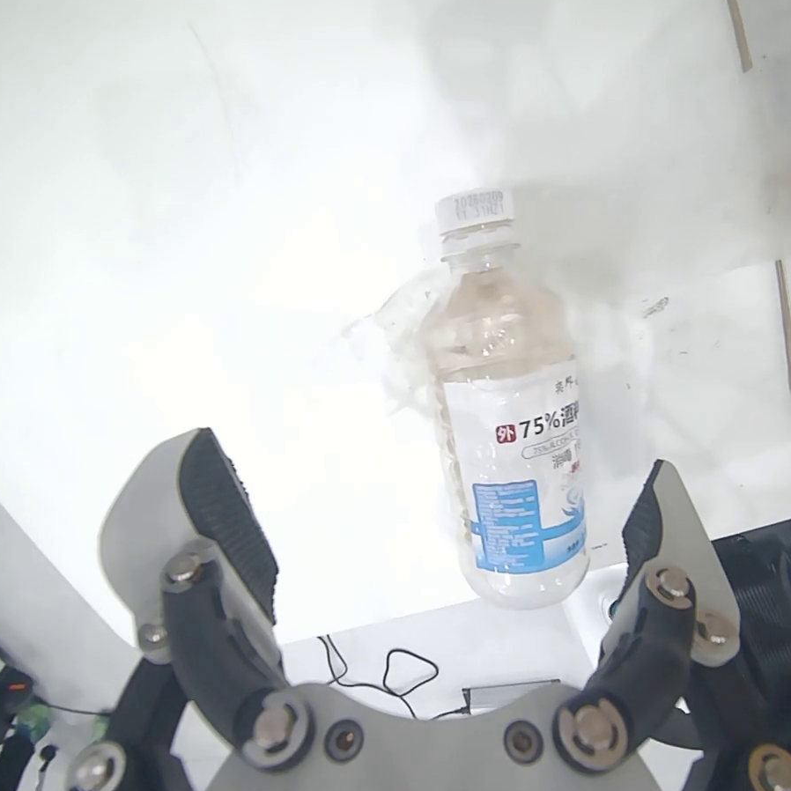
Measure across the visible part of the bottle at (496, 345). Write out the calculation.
True size ≈ 17.6 cm
Opposite edges: (470, 191), (542, 605)
Size in the image = sqrt((542 - 470)^2 + (605 - 191)^2) = 420 px
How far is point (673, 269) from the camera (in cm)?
18.8
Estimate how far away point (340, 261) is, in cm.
19.6
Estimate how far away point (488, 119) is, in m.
0.168
